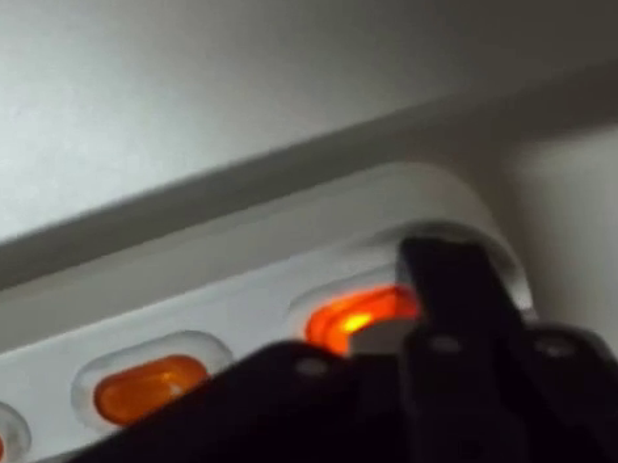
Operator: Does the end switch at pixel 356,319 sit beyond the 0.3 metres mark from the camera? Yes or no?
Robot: No
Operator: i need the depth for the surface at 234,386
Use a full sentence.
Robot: The picture puts the surface at 234,386 at a depth of 0.117 metres.
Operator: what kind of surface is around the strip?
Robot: it's a plain, pale, smooth-looking surface with some shadow on it.
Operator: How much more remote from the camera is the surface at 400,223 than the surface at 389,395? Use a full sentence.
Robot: The surface at 400,223 is farther from the camera than the surface at 389,395 by 0.043 metres.
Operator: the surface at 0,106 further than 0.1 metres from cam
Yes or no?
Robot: Yes
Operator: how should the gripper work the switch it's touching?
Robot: press gently on one side
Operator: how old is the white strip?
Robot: can't tell from the photo
